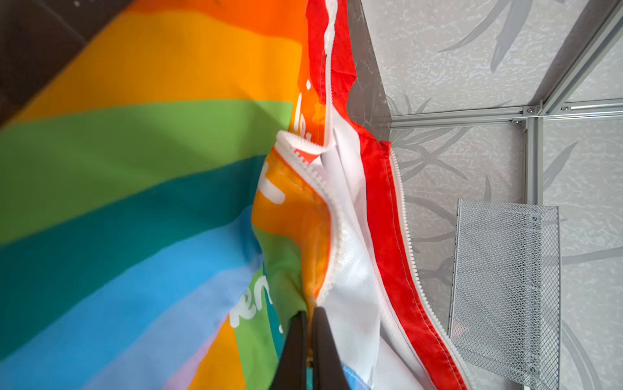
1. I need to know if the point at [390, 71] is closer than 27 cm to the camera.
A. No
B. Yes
A. No
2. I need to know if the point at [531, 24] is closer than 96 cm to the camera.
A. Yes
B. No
A. Yes
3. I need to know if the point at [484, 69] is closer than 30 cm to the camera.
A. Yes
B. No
B. No
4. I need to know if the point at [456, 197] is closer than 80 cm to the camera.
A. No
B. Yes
B. Yes
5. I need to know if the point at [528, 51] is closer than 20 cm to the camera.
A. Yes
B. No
B. No
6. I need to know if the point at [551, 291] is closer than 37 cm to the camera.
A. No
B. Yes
A. No
